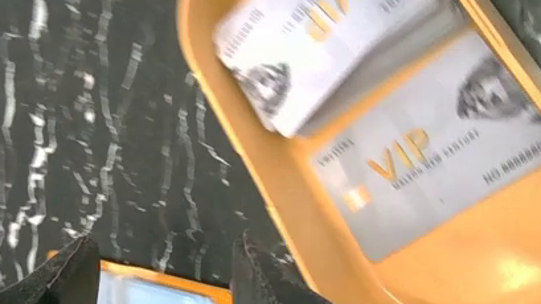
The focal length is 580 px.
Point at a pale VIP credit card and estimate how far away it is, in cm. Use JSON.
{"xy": [453, 136], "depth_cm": 21.5}
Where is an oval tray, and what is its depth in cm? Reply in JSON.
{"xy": [519, 262], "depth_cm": 20.5}
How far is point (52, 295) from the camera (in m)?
0.104
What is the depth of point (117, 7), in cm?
33.9
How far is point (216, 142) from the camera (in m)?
0.299
